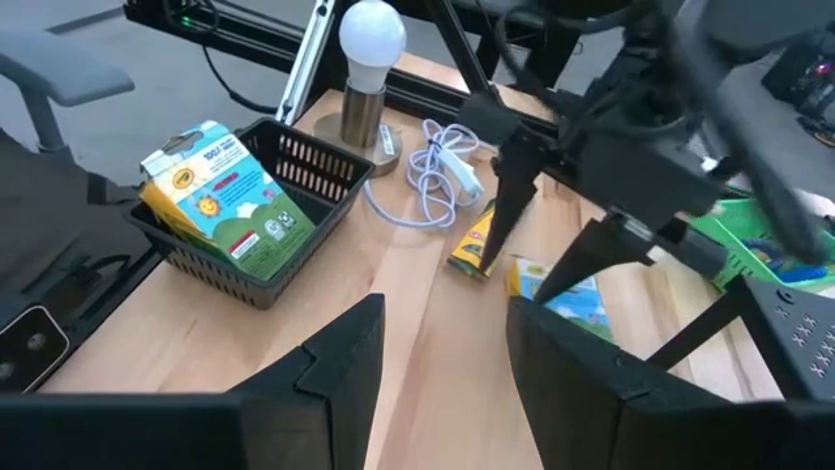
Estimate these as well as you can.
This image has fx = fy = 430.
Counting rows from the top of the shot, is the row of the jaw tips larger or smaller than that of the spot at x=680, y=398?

smaller

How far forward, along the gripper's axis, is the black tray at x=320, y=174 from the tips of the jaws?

279 mm

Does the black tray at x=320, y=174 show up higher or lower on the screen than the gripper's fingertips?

higher

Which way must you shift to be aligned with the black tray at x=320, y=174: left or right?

left

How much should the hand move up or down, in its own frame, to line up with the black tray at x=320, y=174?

down by 25 mm

